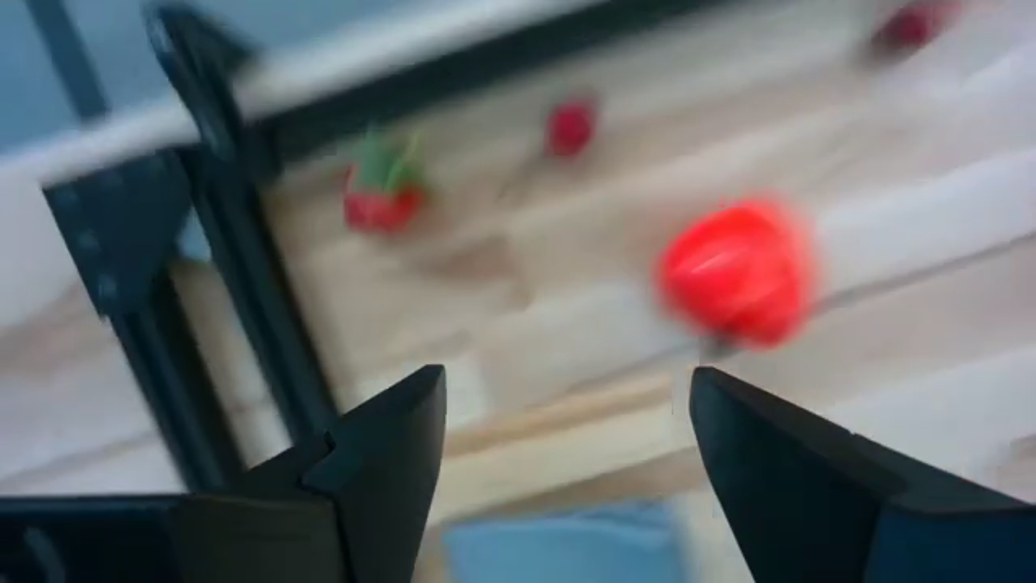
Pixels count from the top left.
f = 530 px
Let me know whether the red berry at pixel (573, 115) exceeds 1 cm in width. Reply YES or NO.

YES

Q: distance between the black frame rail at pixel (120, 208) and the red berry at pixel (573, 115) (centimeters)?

19.7 cm

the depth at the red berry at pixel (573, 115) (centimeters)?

22.8 cm

